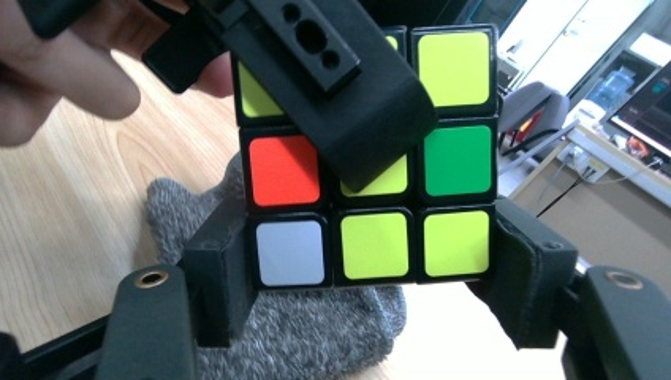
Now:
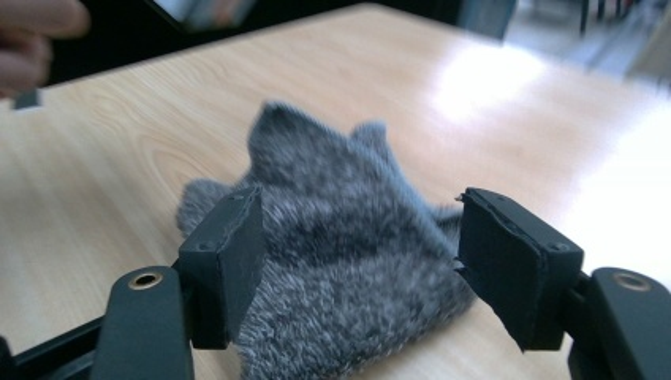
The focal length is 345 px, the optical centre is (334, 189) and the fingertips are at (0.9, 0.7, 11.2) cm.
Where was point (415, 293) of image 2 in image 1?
[347, 338]
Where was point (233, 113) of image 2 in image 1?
[207, 125]
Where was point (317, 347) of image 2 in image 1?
[261, 367]
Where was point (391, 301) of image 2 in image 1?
[327, 340]
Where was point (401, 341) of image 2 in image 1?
[328, 377]
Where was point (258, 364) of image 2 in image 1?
[210, 373]
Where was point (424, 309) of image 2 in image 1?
[352, 353]
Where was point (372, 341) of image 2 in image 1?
[307, 372]
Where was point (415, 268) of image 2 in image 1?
[349, 317]
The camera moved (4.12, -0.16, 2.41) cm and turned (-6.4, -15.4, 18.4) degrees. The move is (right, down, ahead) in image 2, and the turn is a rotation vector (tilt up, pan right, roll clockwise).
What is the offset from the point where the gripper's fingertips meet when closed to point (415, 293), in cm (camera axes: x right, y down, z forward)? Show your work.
Same point in image 1: (347, 338)
Lens distortion: small
With the camera's turn undone = (347, 338) rotated by (6.4, 15.4, -18.4) degrees = (482, 276)
Disparity in x = 482 - 415 = 67 px
Pixels from centre = 482 - 334 = 148 px
Depth = (focal length * move right - pixels from centre * move ahead) / disparity = (345 * 4.12 - 148 * 2.41) / 67 = (1421.4 - 356.68) / 67 = 1064.72 / 67 = 15.9 cm
Right of the camera = (x - centre x) * depth / focal length = (415 - 334) * 15.9 / 345 = 3.7 cm
Down from the camera = (y - centre y) * depth / focal length = (293 - 189) * 15.9 / 345 = 4.8 cm
Offset = (right, down, depth) - fingertips = (3.7, 4.8, 15.9) - (0.9, 0.7, 11.2) = (2.8, 4.1, 4.7) cm
Between the fingers? no
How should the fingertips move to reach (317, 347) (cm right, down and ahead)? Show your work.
Same point in image 1: (261, 367)
Lens distortion: small
With the camera's turn undone = (261, 367) rotated by (6.4, 15.4, -18.4) degrees = (405, 320)
Disparity in x = 405 - 317 = 88 px
Pixels from centre = 405 - 334 = 71 px
Depth = (focal length * move right - pixels from centre * move ahead) / disparity = (345 * 4.12 - 71 * 2.41) / 88 = (1421.4 - 171.11) / 88 = 1250.29 / 88 = 14.2 cm
Right of the camera = (x - centre x) * depth / focal length = (317 - 334) * 14.2 / 345 = -0.7 cm
Down from the camera = (y - centre y) * depth / focal length = (347 - 189) * 14.2 / 345 = 6.5 cm
Offset = (right, down, depth) - fingertips = (-0.7, 6.5, 14.2) - (0.9, 0.7, 11.2) = (-1.6, 5.8, 3.0) cm
Between the fingers? no
